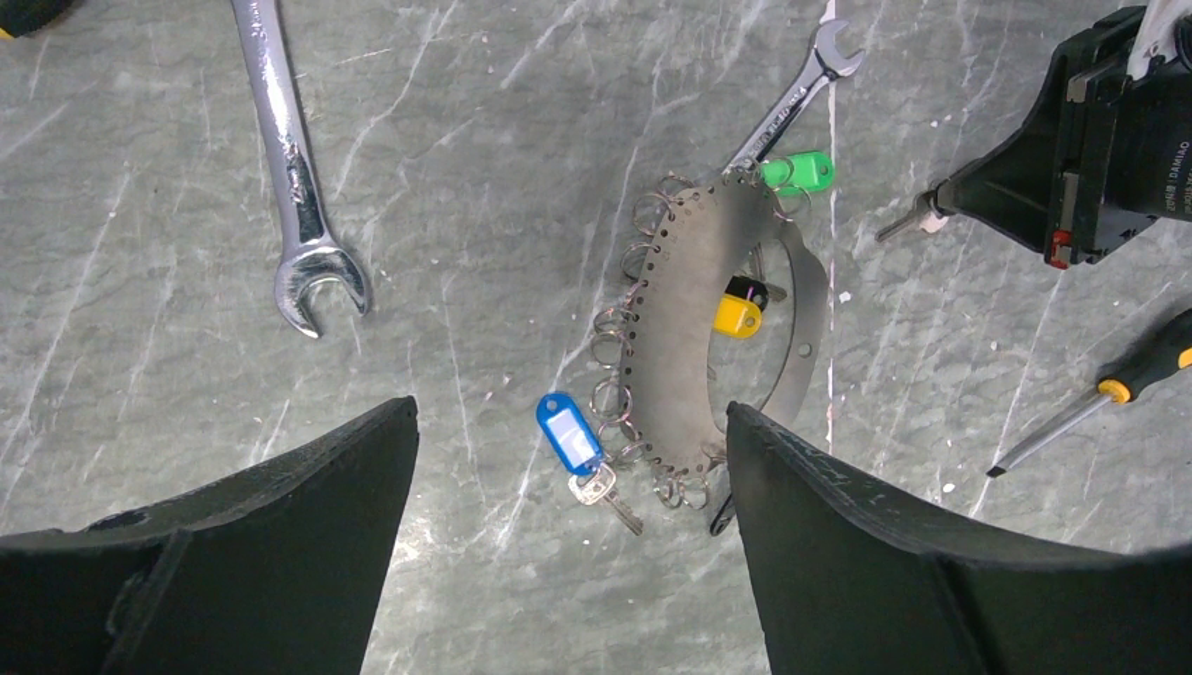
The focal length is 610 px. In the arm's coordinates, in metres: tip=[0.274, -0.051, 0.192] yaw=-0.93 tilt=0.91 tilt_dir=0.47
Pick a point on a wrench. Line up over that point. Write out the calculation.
Wrench: at (316, 260)
Going straight down, the gripper lands at: (512, 375)
Gap right in the image: about -0.098 m
Gap up in the image: about 0.057 m
Image right, in the arm's axes = (cos(yaw), sin(yaw)) = (cos(-0.93), sin(-0.93)) = (0.598, -0.802)
Image up, in the arm's axes = (-sin(yaw), cos(yaw)) = (0.802, 0.598)
Move = gap right * image right + gap up * image up = -0.098 * (0.598, -0.802) + 0.057 * (0.802, 0.598) = (-0.013, 0.113) m
Goal = tip + move = (0.274, -0.051) + (-0.013, 0.113) = (0.261, 0.062) m
Length of the move = sqrt((-0.013)^2 + 0.113^2) = 0.114 m
Lined up to begin with (within 0.02 m)? 0.114 >= 0.02, so no
